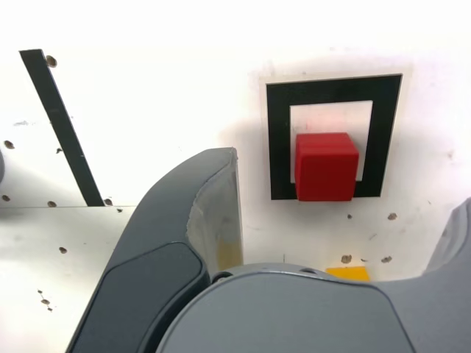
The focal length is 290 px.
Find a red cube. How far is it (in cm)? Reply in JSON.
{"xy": [326, 156], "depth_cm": 20.0}
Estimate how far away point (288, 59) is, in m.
0.207
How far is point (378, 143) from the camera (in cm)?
23.1
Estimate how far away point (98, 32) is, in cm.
21.1
